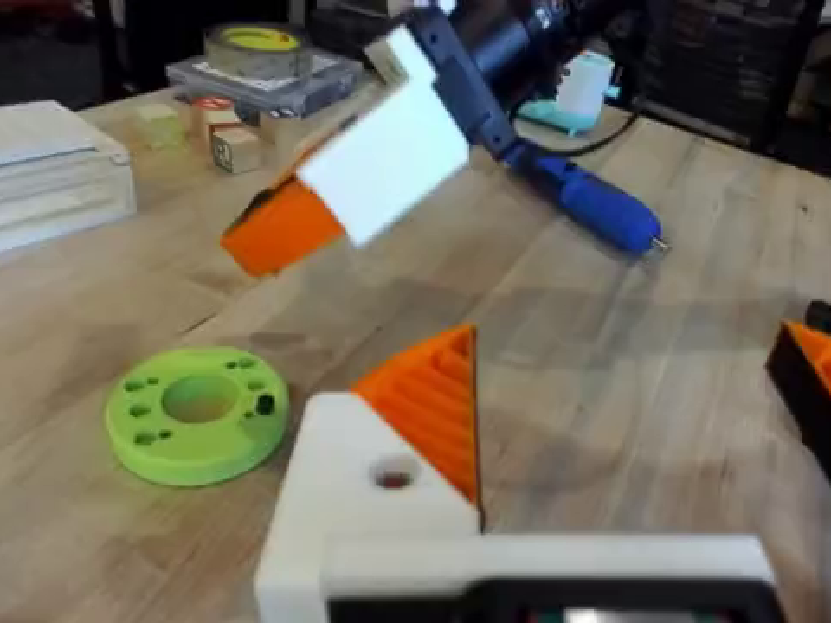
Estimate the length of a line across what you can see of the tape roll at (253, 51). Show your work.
True size ≈ 10.1 cm
Edge pixels: (206, 51), (305, 51)
Size in pixels = 305 - 206 = 99 px
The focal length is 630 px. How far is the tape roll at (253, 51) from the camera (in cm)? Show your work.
Depth = focal length * true size / size in pixels = 630 * 10.1 / 99 = 64.3 cm
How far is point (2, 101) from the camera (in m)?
2.45
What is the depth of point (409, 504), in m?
0.12
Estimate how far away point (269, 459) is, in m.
0.33
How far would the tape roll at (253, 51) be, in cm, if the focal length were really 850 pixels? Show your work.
Depth = focal length * true size / size in pixels = 850 * 10.1 / 99 = 86.7 cm
